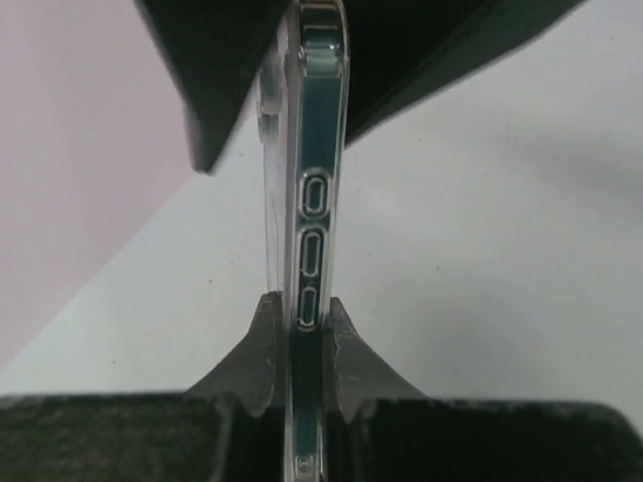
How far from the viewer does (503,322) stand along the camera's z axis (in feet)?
0.991

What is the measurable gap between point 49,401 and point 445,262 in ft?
1.107

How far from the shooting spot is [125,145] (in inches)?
24.49

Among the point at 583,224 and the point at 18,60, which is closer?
the point at 583,224

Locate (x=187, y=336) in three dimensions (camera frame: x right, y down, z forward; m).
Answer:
(-0.139, 0.099, 0.475)

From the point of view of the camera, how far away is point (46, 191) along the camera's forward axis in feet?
1.964

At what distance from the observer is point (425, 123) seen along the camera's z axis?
1.476 ft

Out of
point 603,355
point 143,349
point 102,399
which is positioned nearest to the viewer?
point 102,399

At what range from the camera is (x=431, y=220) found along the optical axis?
0.381 metres

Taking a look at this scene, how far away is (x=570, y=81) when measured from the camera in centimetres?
37.9

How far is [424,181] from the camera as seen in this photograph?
0.409 m

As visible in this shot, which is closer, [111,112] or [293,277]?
[293,277]

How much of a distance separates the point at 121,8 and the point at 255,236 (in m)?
0.331

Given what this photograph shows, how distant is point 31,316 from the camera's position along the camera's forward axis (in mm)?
666

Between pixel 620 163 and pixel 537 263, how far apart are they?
9.3 cm

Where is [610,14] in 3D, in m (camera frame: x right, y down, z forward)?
(0.254, -0.199, 0.396)

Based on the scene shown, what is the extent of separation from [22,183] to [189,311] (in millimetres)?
298

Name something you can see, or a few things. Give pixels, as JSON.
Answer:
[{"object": "clear-cased phone", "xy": [319, 180]}]
